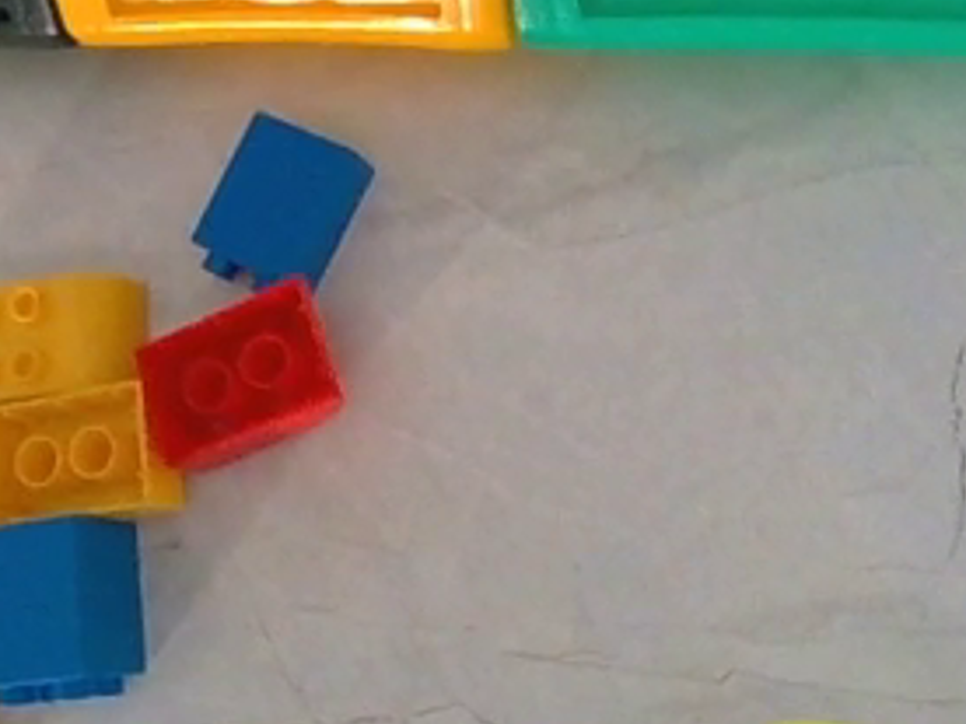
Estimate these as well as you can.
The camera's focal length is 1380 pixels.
<question>i need the depth for the small blue rectangular plastic brick near (292,187)
A rough figure will do. Answer in a sentence.</question>
<answer>The small blue rectangular plastic brick near (292,187) sits 14 in from the camera.</answer>
<question>With the gripper opened to 3 in, will the small blue rectangular plastic brick near (292,187) fit between the fingers? Answer yes or no.</question>
<answer>Yes.</answer>
